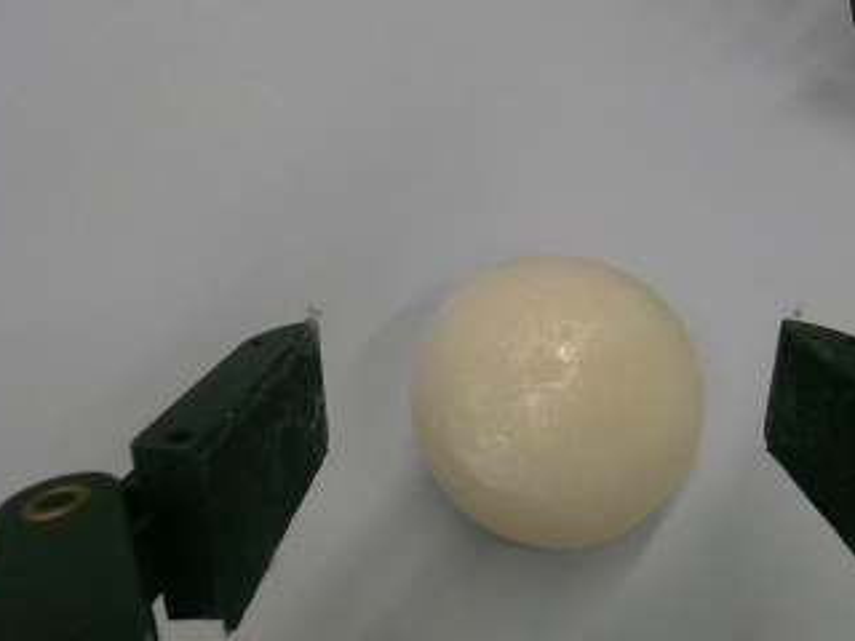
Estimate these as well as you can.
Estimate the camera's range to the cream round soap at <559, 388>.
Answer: It's about 122 millimetres away.
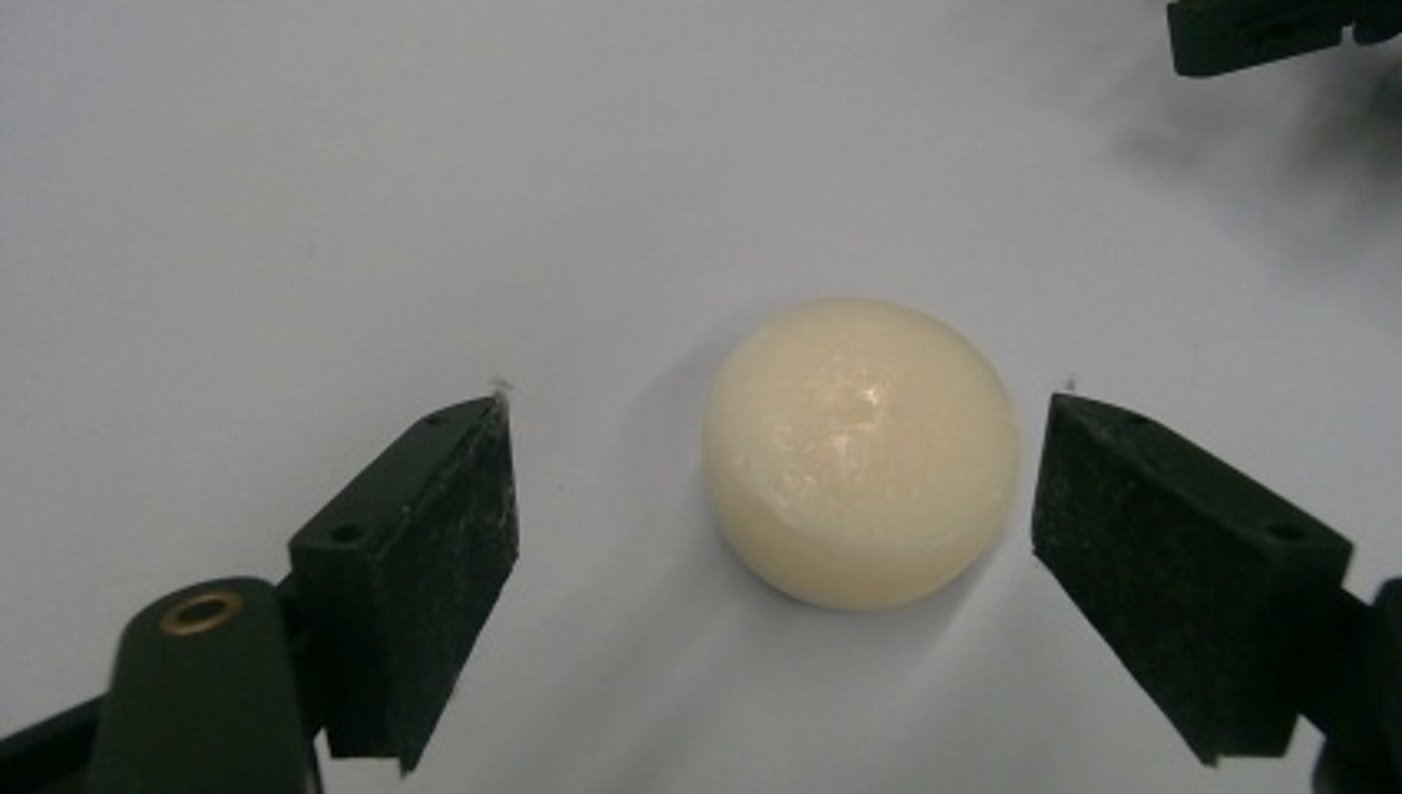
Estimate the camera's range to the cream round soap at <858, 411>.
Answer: It's about 144 millimetres away.
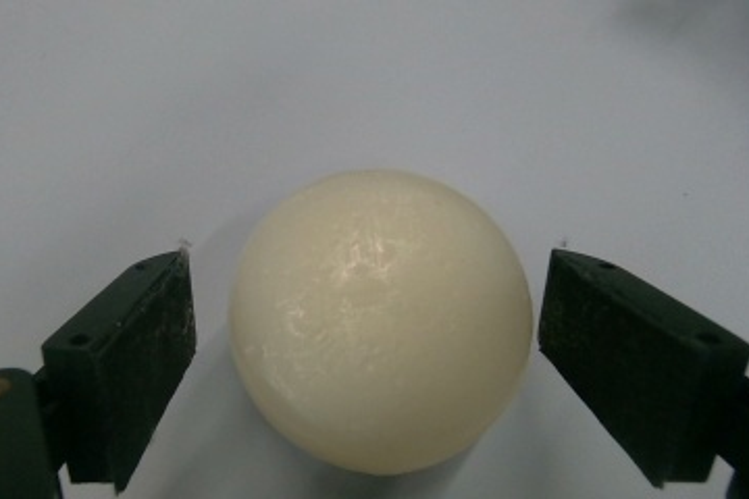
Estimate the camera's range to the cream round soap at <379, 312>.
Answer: It's about 89 millimetres away.
